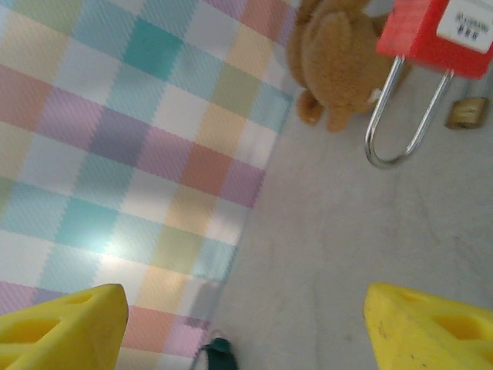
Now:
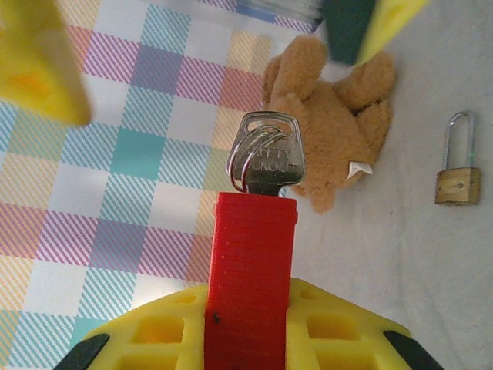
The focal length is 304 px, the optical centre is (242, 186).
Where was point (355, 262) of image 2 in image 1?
[353, 177]
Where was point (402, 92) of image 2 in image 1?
hidden
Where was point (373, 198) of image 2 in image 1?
[383, 125]
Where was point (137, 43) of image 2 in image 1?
out of view
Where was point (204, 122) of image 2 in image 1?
[222, 35]
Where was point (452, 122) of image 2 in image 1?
hidden
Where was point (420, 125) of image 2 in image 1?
hidden
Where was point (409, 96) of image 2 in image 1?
hidden
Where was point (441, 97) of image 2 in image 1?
hidden
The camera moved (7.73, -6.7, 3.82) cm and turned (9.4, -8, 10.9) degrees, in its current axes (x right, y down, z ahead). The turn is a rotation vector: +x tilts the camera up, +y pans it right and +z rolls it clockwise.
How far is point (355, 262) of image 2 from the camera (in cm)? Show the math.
Same point in image 1: (353, 177)
Lens distortion: small
Corrected for the turn = (353, 177) rotated by (-9.4, 8, -10.9) degrees = (405, 201)
Disparity in y = 201 - 262 = -61 px
Pixels from centre = 201 - 186 = 15 px
Depth = (focal length * move down - pixels from centre * move ahead) / disparity = (304 * (-6.7) - 15 * 3.82) / (-61) = (-2036.8 - 57.3) / (-61) = -2094.1 / (-61) = 34.3 cm
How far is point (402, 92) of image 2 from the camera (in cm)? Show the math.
Same point in image 1: hidden, so can't triangulate
Depth by eye: about 31.5 cm
